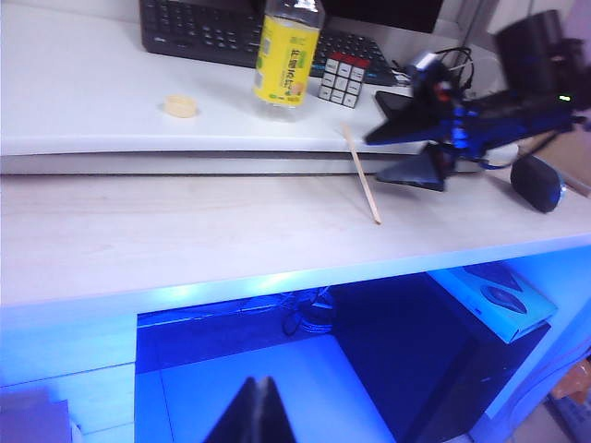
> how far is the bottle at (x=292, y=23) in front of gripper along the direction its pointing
About 43.3 centimetres, forward only.
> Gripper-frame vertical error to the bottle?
4.8 centimetres up relative to the gripper axis.
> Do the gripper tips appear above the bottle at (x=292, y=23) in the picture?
No.
